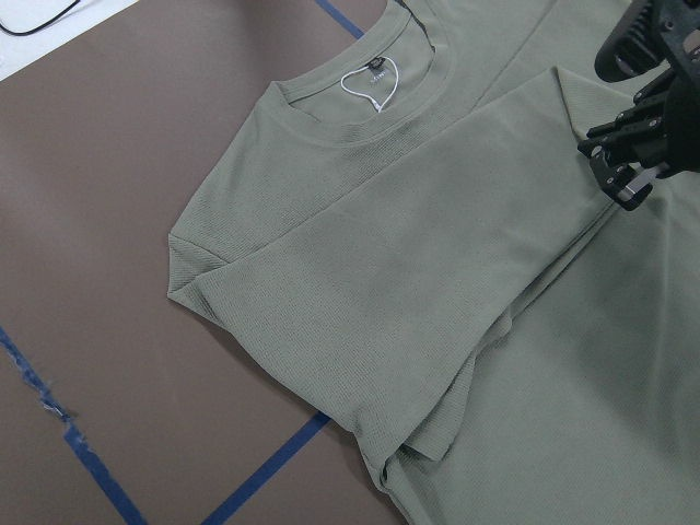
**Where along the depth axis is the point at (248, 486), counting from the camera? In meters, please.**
approx. 0.347 m

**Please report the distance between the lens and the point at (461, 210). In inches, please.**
approx. 16.9 in

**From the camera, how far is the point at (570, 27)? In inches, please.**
approx. 20.0 in

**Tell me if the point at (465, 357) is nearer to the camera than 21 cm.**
no

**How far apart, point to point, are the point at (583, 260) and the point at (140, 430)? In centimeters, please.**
approx. 36.5 cm

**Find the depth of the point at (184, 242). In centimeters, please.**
approx. 40.1 cm

